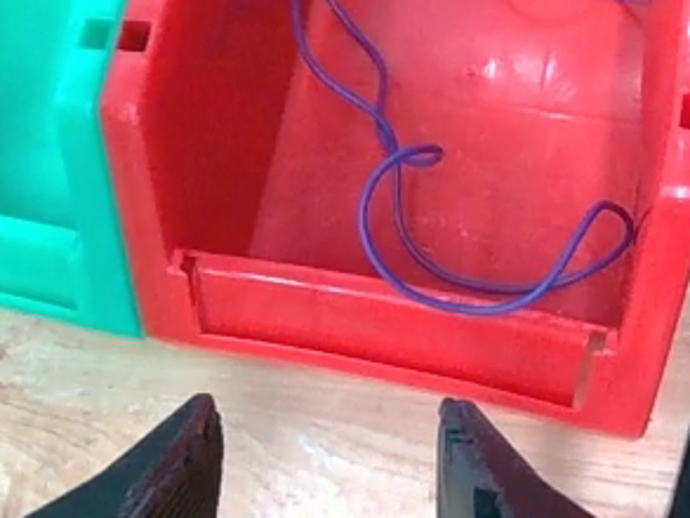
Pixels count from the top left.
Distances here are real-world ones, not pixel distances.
The distance from the point at (154, 1) to the point at (24, 394) is 12.8cm.
The photo places the point at (594, 78) at a depth of 26.7cm.
Between the point at (154, 1) and the point at (269, 453), the lens is nearest to the point at (154, 1).
Judging by eye, the point at (147, 222) is 22.4cm from the camera.
